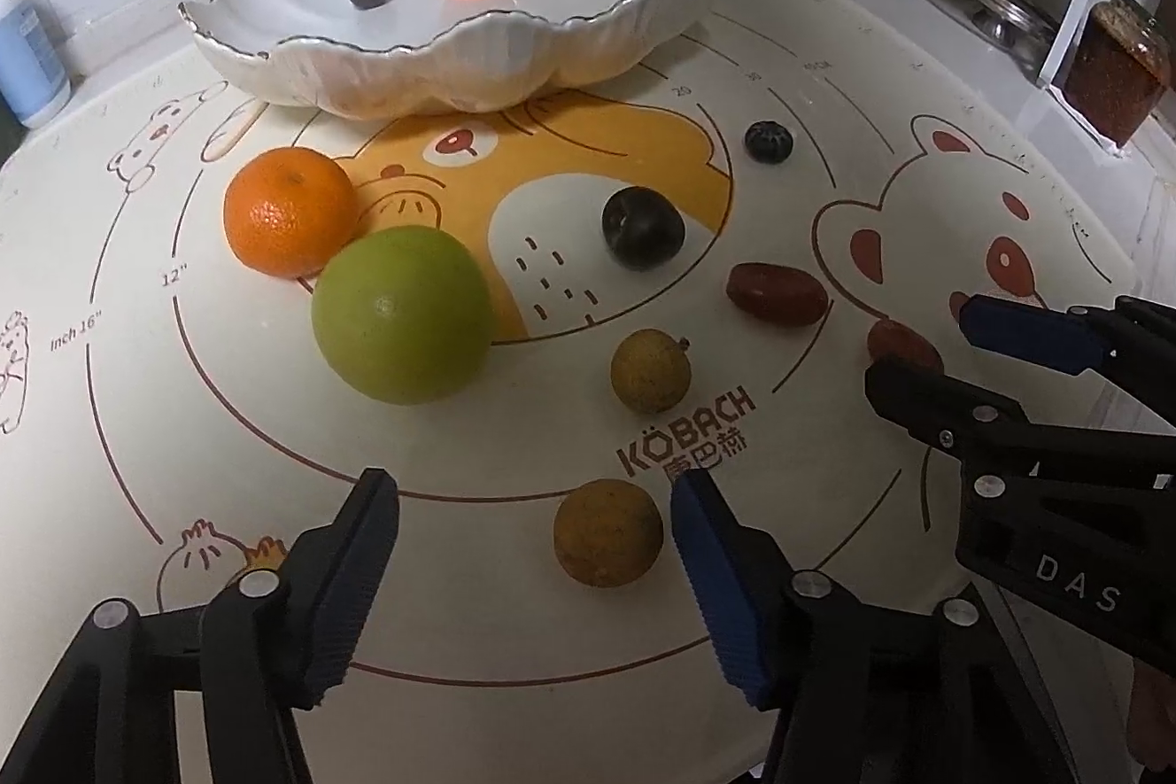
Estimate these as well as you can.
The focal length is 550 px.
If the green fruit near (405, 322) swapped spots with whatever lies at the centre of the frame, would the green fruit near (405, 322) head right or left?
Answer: right
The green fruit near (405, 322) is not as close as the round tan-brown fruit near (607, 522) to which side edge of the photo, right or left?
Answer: right
